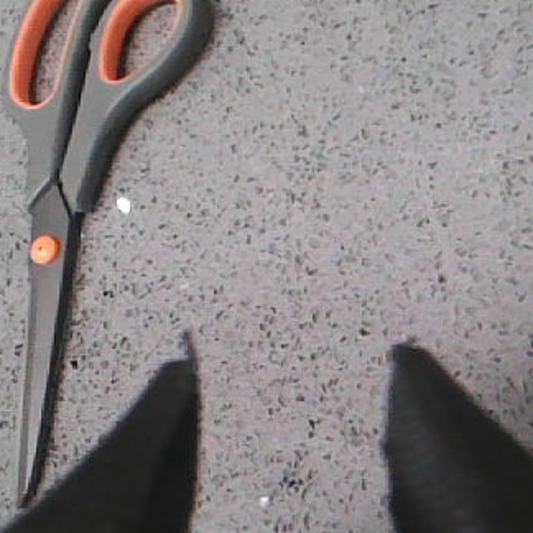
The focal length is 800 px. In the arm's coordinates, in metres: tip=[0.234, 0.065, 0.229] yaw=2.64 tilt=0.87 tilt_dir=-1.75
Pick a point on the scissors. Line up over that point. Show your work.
Scissors: at (73, 129)
Where the gripper would land: (456, 487)
Gap right in the image ~ -0.118 m
Gap up in the image ~ 0.127 m
Image right, in the arm's axes = (cos(yaw), sin(yaw)) = (cos(2.64), sin(2.64)) = (-0.877, 0.481)
Image up, in the arm's axes = (-sin(yaw), cos(yaw)) = (-0.481, -0.877)
Move = gap right * image right + gap up * image up = -0.118 * (-0.877, 0.481) + 0.127 * (-0.481, -0.877) = (0.042, -0.168) m
Target = tip + move = (0.234, 0.065) + (0.042, -0.168) = (0.276, -0.103) m
Distance to move = sqrt(0.042**2 + (-0.168)**2) = 0.173 m
Lined up before moving (within 0.02 m)? 0.173 >= 0.02, so no
